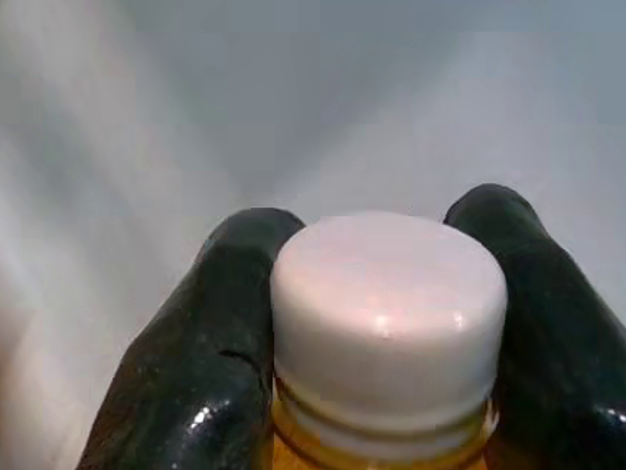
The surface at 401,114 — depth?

16.6 cm

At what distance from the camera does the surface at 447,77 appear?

15.3 cm

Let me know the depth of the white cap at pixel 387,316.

6.0 cm

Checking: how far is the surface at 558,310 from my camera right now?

6.4 cm

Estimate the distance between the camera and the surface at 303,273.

6.7 cm

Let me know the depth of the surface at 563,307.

6.4 cm

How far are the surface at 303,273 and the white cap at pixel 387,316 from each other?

1.1 cm

